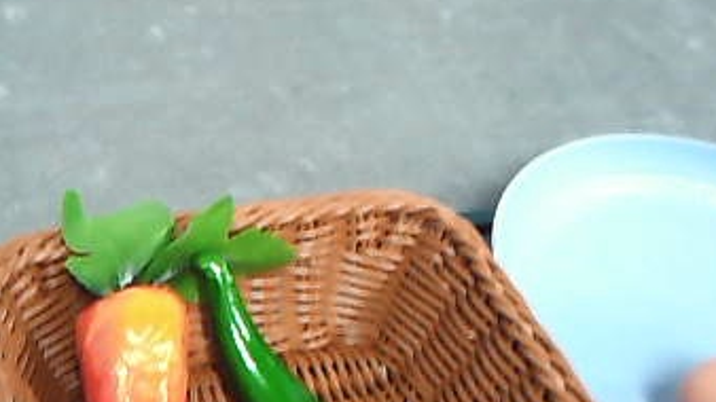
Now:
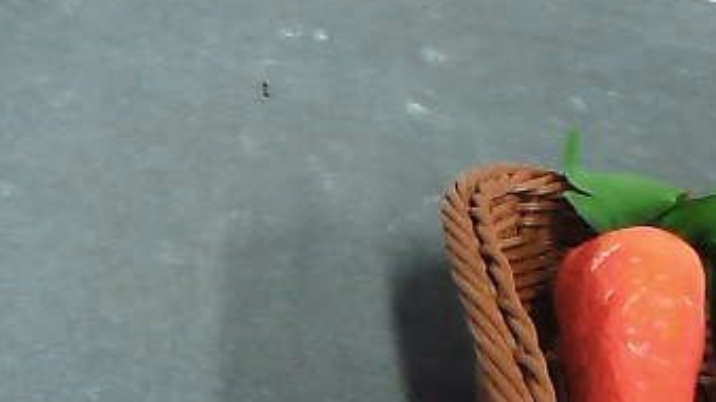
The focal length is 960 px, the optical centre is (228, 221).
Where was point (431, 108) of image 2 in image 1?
[11, 88]
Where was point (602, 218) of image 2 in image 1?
[103, 276]
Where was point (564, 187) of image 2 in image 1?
[67, 252]
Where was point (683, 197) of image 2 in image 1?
[172, 230]
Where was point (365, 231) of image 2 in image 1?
out of view
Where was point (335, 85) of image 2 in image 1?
out of view
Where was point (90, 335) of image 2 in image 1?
out of view
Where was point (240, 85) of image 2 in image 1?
out of view
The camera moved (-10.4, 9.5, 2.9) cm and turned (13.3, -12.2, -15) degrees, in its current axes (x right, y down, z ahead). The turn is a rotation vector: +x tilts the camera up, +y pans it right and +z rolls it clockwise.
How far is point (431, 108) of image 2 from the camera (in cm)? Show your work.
In image 1: (11, 88)
Lens distortion: small
Corrected for the turn = (11, 88) rotated by (-13.3, 12.2, 15) degrees = (230, 287)
Disparity in x = 230 − 431 = -201 px
Pixels from centre = 230 − 228 = 2 px
Depth = (focal length × move right − pixels from centre × move ahead) / disparity = (960 × (-10.4) − 2 × 2.9) / (-201) = (-9984 − 5.8) / (-201) = -9989.8 / (-201) = 49.7 cm
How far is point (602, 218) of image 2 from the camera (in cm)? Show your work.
In image 1: (103, 276)
Lens distortion: small
Corrected for the turn = (103, 276) rotated by (-13.3, 12.2, 15) degrees = (266, 495)
Disparity in x = 266 − 602 = -336 px
Pixels from centre = 266 − 228 = 38 px
Depth = (focal length × move right − pixels from centre × move ahead) / disparity = (960 × (-10.4) − 38 × 2.9) / (-336) = (-9984 − 110.2) / (-336) = -10094.2 / (-336) = 30.0 cm
